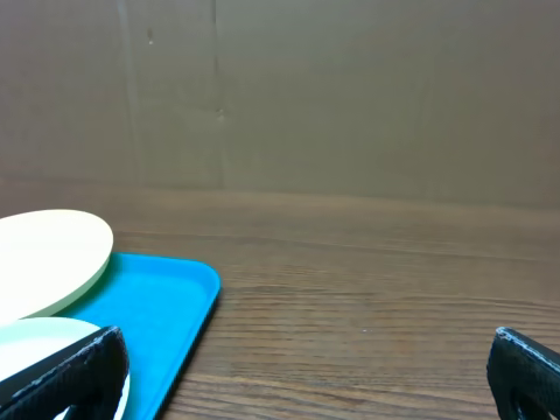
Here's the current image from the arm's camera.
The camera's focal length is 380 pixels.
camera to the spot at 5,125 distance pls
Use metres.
0.657 metres

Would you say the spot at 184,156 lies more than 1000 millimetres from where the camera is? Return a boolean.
false

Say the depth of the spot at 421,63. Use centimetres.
52.2 centimetres

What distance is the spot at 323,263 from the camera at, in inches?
17.3 inches

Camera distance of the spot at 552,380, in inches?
2.7 inches

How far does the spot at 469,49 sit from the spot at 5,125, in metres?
0.740 metres

